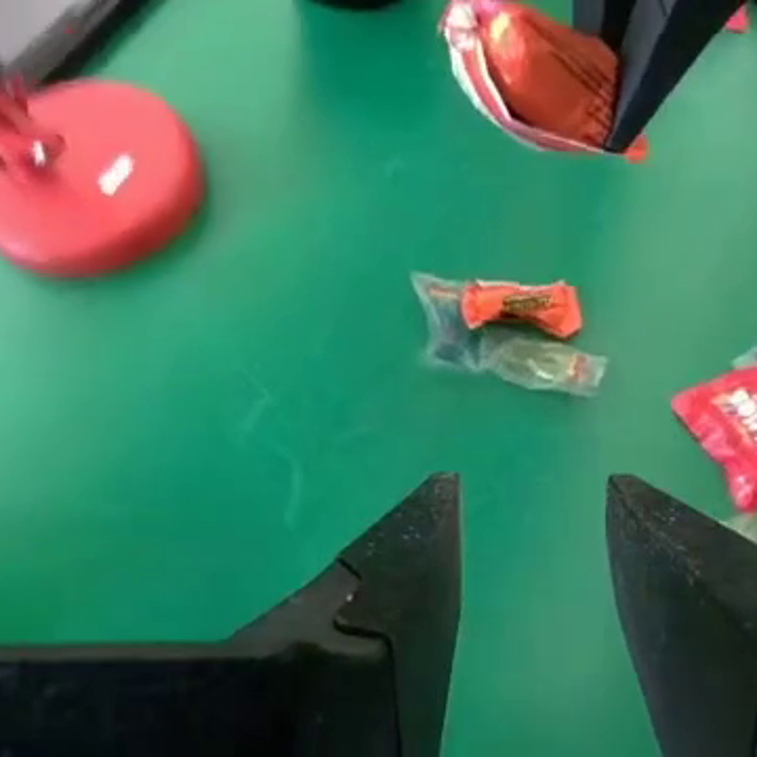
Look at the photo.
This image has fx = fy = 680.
### Direction check: does moving the orange-red candy packet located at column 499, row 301 to the red candy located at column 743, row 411 mean going left or right in the image?
Right

### Centring the orange candy wrapper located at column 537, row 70 horizontally in the frame: does it need to travel right or left?
Left

### would the orange candy wrapper travel farther from the camera or closer to it on its way to the orange-red candy packet?
Farther

### Is the red candy closer to the camera or farther from it than the orange candy wrapper?
Farther

### The orange candy wrapper won't move. To reach it, does the red candy go up or down in the image?
Up

